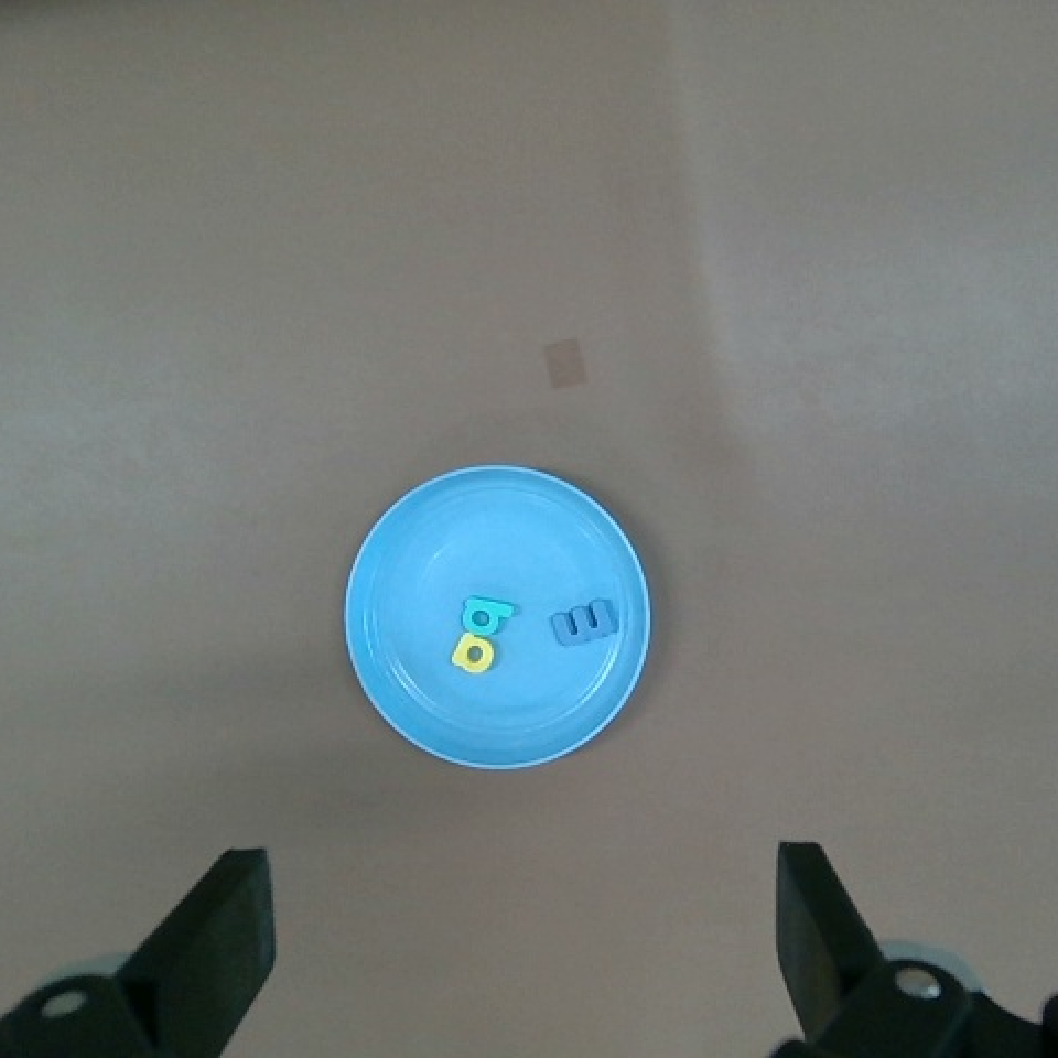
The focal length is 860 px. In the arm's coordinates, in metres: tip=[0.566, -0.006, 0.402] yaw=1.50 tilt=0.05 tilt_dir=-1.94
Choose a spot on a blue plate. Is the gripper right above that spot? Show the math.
Blue plate: at (441, 554)
Spot straight below the gripper: (594, 587)
Error right in the image ≈ -0.101 m
Error up in the image ≈ 0.023 m
Image right, in the arm's axes = (cos(yaw), sin(yaw)) = (cos(1.50), sin(1.50)) = (0.071, 0.997)
Image up, in the arm's axes = (-sin(yaw), cos(yaw)) = (-0.997, 0.071)
Move = error right * image right + error up * image up = -0.101 * (0.071, 0.997) + 0.023 * (-0.997, 0.071) = (-0.030, -0.099) m
Target = tip + move = (0.566, -0.006) + (-0.030, -0.099) = (0.536, -0.105) m
Length of the move = sqrt((-0.030)^2 + (-0.099)^2) = 0.103 m
Lined up (within 0.02 m)? 0.103 >= 0.02, so no
